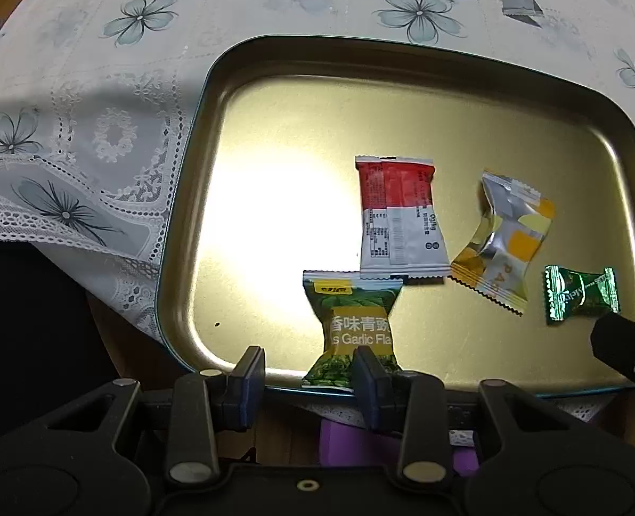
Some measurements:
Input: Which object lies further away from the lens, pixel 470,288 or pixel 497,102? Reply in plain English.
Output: Pixel 497,102.
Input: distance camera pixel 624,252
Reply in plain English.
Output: About 0.219 metres from the camera.
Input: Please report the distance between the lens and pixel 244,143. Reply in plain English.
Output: Somewhere near 0.239 metres.
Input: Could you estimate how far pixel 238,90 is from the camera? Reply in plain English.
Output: The camera is 0.250 metres from pixel 238,90.
